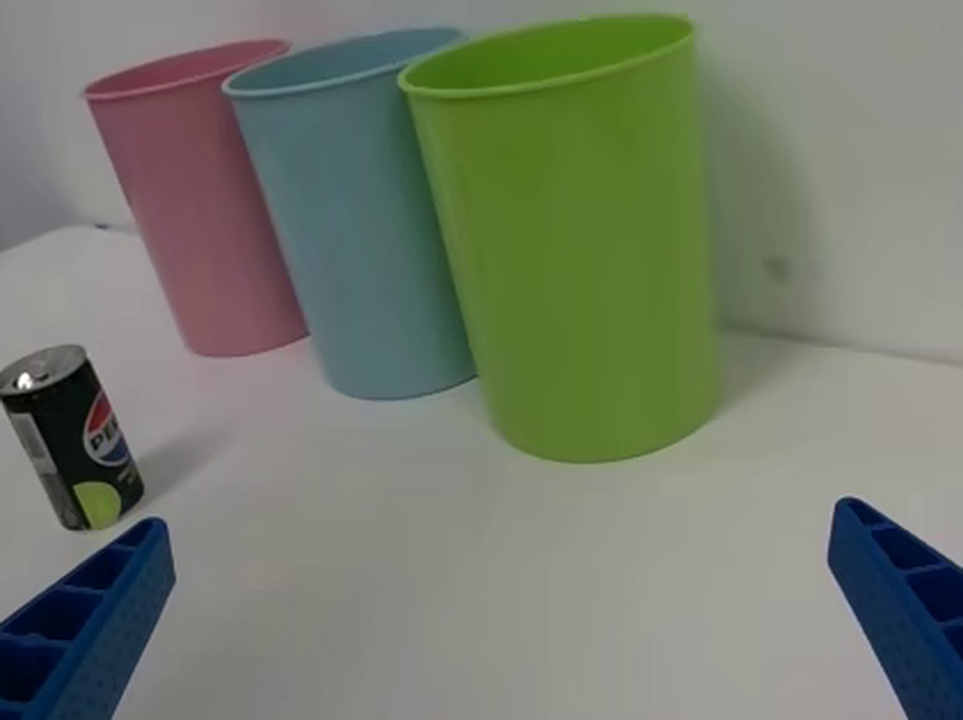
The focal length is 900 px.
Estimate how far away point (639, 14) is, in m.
0.540
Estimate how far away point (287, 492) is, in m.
0.544
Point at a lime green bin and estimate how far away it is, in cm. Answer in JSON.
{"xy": [575, 229], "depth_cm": 45.0}
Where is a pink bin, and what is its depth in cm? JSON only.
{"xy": [200, 193], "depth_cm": 65.9}
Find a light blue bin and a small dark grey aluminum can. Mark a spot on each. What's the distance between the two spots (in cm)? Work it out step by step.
Light blue bin: pixel (367, 211), depth ≈ 55.3 cm
Small dark grey aluminum can: pixel (69, 433), depth ≈ 51.8 cm
Offset in the image plane ≈ 21.3 cm
Depth offset = 55.3 − 51.8 = 3.5 cm
Distance = √(offset in the image plane² + depth offset²) = √(21.3² + 3.5²) = 21.6 cm
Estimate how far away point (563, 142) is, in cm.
42.8
